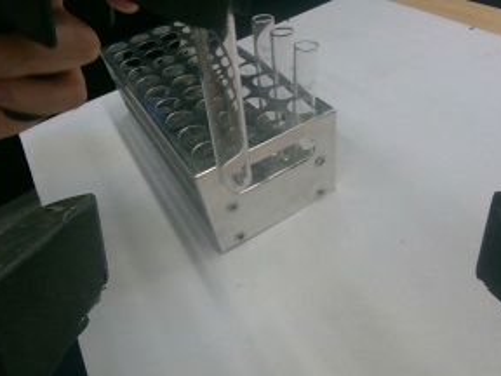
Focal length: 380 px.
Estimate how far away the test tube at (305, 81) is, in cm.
22.4
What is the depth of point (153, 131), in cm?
29.1
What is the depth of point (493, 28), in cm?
46.3
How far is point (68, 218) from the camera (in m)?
0.07
